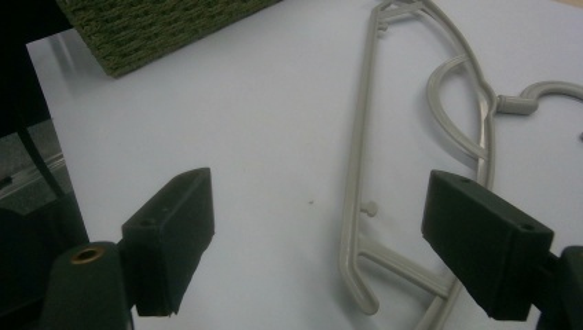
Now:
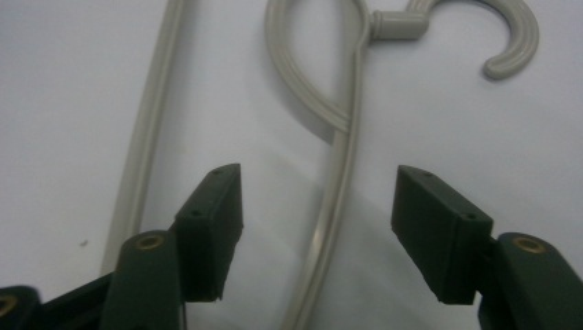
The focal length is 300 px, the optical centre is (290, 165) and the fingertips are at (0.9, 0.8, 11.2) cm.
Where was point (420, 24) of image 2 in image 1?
[531, 105]
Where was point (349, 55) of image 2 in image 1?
[483, 119]
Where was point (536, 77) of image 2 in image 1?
out of view
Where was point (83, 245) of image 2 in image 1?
[310, 203]
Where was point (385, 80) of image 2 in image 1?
[507, 137]
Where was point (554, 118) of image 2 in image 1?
out of view
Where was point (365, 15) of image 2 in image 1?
[493, 97]
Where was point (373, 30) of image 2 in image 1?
[498, 106]
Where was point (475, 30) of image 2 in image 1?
[572, 114]
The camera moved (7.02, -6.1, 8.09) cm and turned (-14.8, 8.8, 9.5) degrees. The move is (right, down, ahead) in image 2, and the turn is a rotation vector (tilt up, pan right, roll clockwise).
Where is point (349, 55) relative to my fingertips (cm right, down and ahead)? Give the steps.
Match in image 1: (483, 119)
Lens distortion: small
With the camera's turn undone = (483, 119) rotated by (14.8, -8.8, -9.5) degrees = (420, 13)
Shift in x = 420 - 349 = 71 px
Pixels from centre = 420 - 290 = 130 px
Depth = (focal length * move right - pixels from centre * move ahead) / shift = (300 * 7.02 - 130 * 8.09) / 71 = (2106 - 1051.7) / 71 = 1054.3 / 71 = 14.8 cm
Right of the camera = (x - centre x) * depth / focal length = (349 - 290) * 14.8 / 300 = 2.9 cm
Down from the camera = (y - centre y) * depth / focal length = (55 - 165) * 14.8 / 300 = -5.4 cm
Offset = (right, down, depth) - fingertips = (2.9, -5.4, 14.8) - (0.9, 0.8, 11.2) = (2.0, -6.2, 3.6) cm
Between the fingers? no
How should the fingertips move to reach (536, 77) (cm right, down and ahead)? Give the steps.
Match in image 1: out of view, so can't triangulate
Estimated depth: about 13.9 cm
Right of the camera: about 11.6 cm
Down from the camera: about -4.1 cm
Offset = (right, down, depth) - fingertips = (11.6, -4.1, 13.9) - (0.9, 0.8, 11.2) = (10.7, -4.9, 2.7) cm
Between the fingers? no
